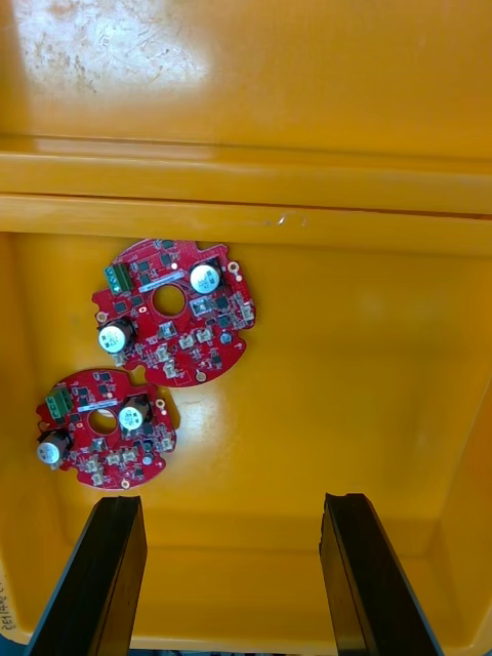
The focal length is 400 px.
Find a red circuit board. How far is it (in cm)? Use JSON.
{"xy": [120, 458], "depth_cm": 27.4}
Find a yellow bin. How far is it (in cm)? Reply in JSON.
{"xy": [354, 182], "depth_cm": 15.5}
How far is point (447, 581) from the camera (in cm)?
30.4
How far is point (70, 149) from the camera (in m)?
0.174
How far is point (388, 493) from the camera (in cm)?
30.4
